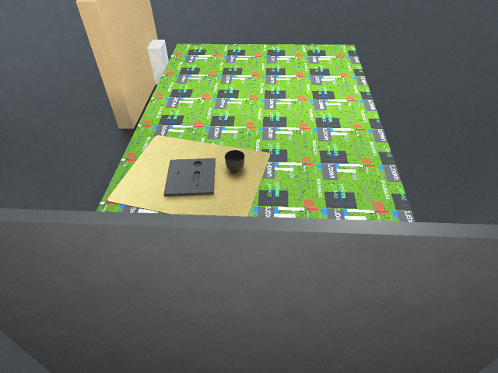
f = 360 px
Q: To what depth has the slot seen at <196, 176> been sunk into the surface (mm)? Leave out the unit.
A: 7
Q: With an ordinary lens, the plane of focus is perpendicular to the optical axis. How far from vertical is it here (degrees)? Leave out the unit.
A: 45
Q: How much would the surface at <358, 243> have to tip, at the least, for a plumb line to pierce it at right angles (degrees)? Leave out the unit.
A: 90
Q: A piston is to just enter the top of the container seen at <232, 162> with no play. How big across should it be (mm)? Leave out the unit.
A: 60
